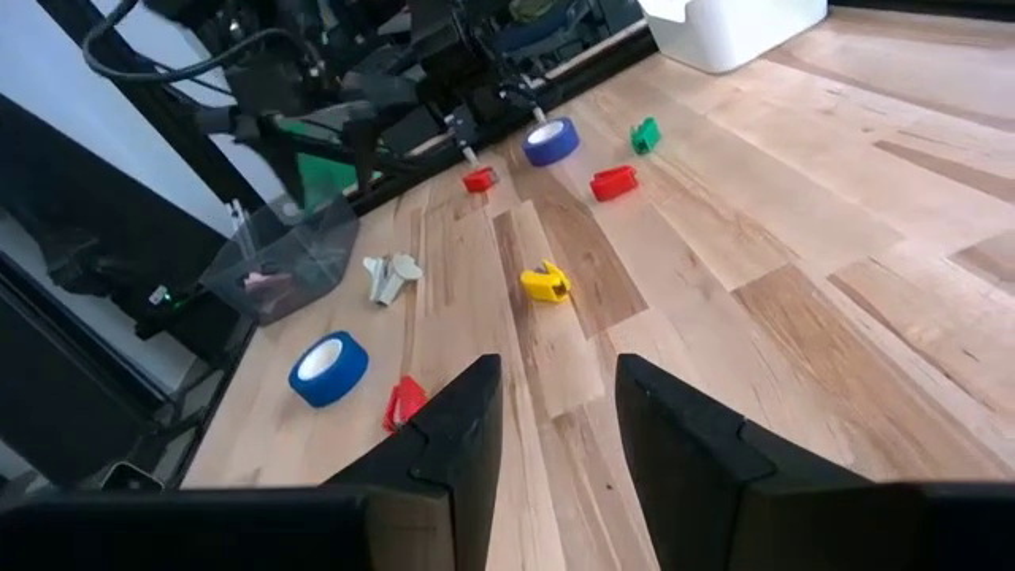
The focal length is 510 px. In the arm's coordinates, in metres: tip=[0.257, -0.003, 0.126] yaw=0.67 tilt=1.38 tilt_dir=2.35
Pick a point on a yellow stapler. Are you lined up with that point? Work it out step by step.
Yellow stapler: at (544, 283)
Where the gripper would land if lowered straight down: below the picture
Error right in the picture ≈ -0.051 m
Error up in the picture ≈ 0.224 m
Picture right, in the arm's axes = (cos(yaw), sin(yaw)) = (cos(0.67), sin(0.67)) = (0.784, 0.621)
Picture up, in the arm's axes = (-sin(yaw), cos(yaw)) = (-0.621, 0.784)
Move = error right · picture right + error up · picture up = -0.051 · (0.784, 0.621) + 0.224 · (-0.621, 0.784) = (-0.179, 0.144) m
Target = tip + move = (0.257, -0.003) + (-0.179, 0.144) = (0.078, 0.141) m
Distance to move = √((-0.179)² + 0.144²) = 0.230 m
Lined up (within 0.02 m)? 0.230 ≥ 0.02, so no
